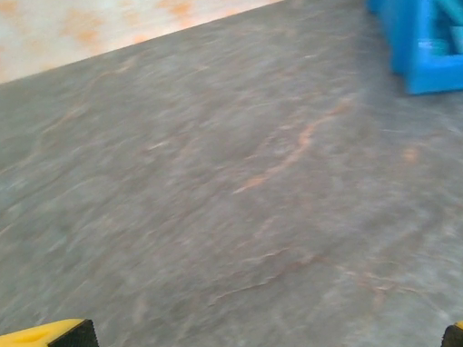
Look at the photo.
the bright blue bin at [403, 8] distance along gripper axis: 365 mm
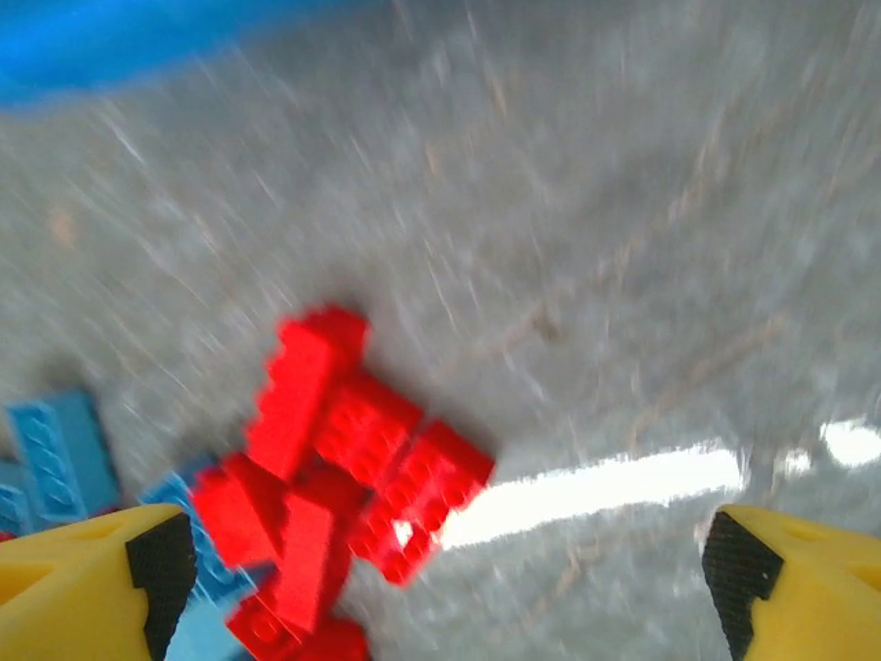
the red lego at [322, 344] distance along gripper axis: 99 mm
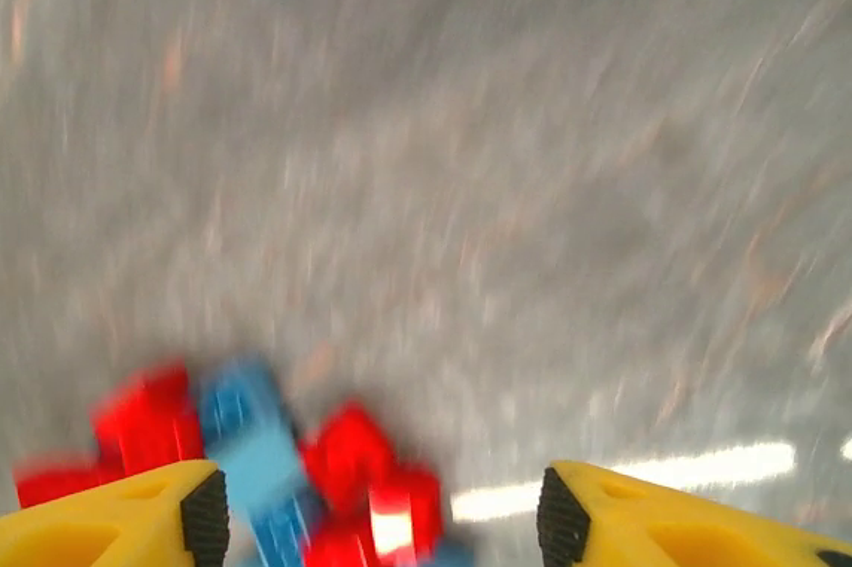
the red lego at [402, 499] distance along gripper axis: 111 mm
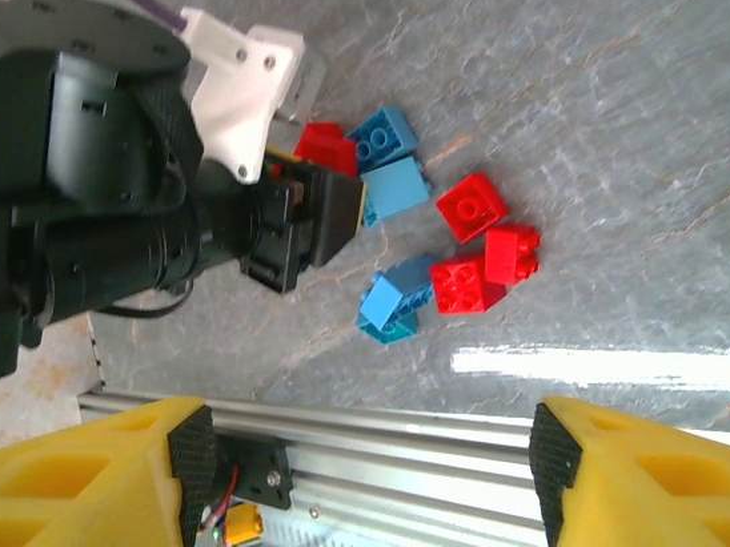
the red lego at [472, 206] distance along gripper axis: 229 mm
